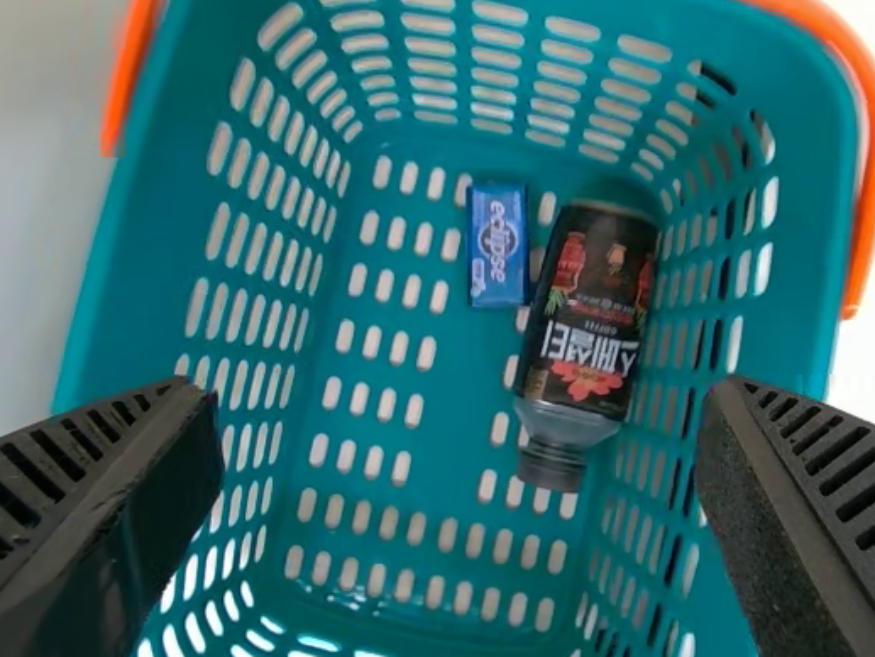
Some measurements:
Prompt: Does the right side of the frame lie nearer to the coffee bottle at (593, 303) than the left side does?
Response: Yes

Prompt: Scanned at equal distance, which of the coffee bottle at (593, 303) or the small blue packet at (500, 246) would fill fewer pixels of a time-of-flight sensor's image?
Response: The small blue packet

Prompt: Suppose a drawer is sized exactly for the coffee bottle at (593, 303). Could the small blue packet at (500, 246) go in it?
Response: Yes

